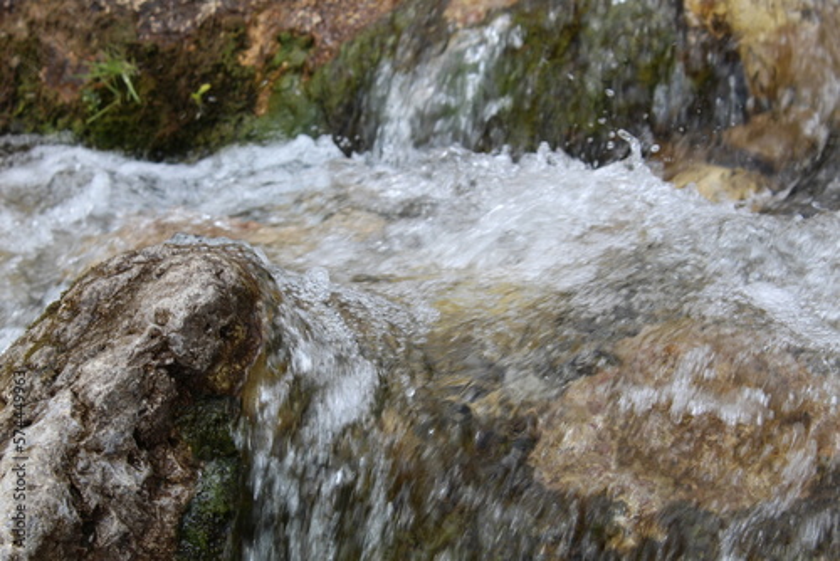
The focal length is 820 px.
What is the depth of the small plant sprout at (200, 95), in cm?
493.0
